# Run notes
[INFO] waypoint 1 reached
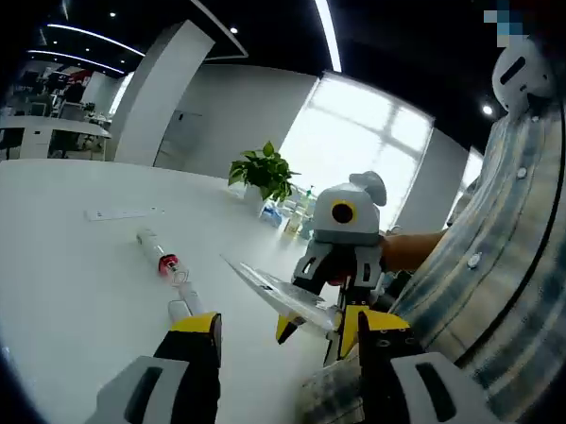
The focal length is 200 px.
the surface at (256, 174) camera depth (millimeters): 1064
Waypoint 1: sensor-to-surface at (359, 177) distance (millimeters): 228
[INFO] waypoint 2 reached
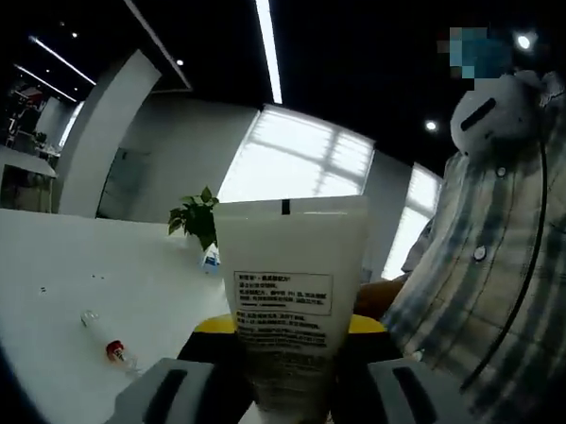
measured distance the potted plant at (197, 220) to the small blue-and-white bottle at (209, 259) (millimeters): 207
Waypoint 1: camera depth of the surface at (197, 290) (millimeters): 322
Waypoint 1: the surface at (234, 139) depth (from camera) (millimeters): 2740
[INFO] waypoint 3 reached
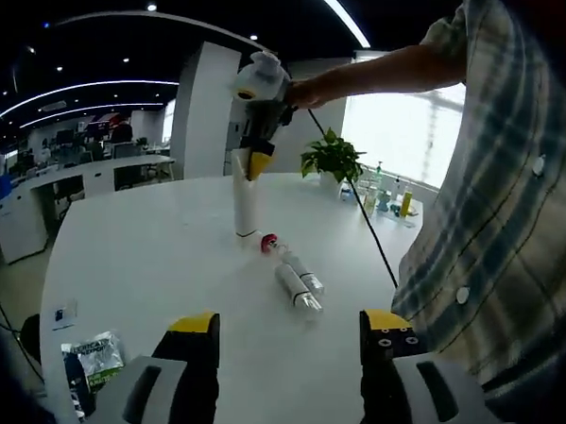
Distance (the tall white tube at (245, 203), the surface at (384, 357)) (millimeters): 294
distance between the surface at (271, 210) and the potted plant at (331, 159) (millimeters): 565
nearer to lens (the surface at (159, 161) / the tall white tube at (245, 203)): tall white tube at (245, 203)
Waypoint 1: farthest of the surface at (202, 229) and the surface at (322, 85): surface at (322, 85)
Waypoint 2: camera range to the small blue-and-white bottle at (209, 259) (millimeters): 926
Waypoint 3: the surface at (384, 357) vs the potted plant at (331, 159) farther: potted plant at (331, 159)
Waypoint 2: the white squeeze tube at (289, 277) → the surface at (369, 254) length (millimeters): 2606
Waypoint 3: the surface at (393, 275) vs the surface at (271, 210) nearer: surface at (393, 275)
